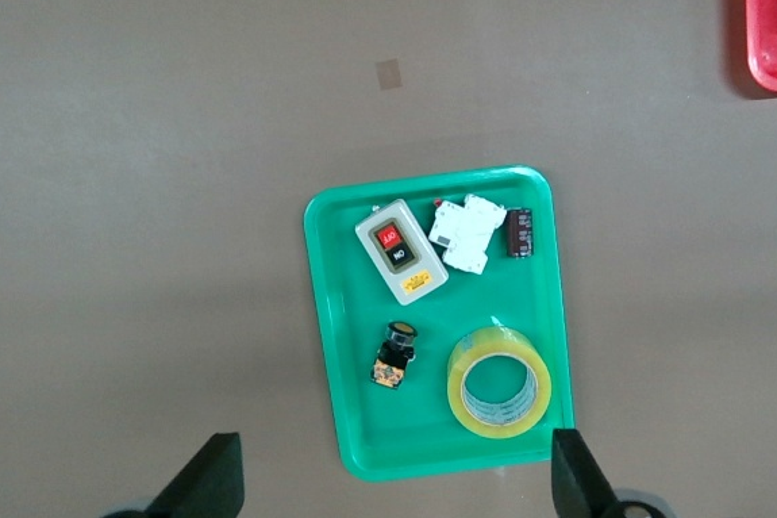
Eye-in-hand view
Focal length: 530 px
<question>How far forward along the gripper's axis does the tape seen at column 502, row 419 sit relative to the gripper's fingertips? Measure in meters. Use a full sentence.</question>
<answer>Along the gripper's pointing direction, the tape seen at column 502, row 419 lies ahead of the fingertips by 0.388m.</answer>
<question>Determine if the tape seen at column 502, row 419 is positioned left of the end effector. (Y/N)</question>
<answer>N.</answer>
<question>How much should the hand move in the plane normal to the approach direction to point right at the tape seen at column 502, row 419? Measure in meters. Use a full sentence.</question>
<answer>The in-plane displacement from the gripper axis to the tape seen at column 502, row 419 amounts to 0.084m right and 0.164m down.</answer>
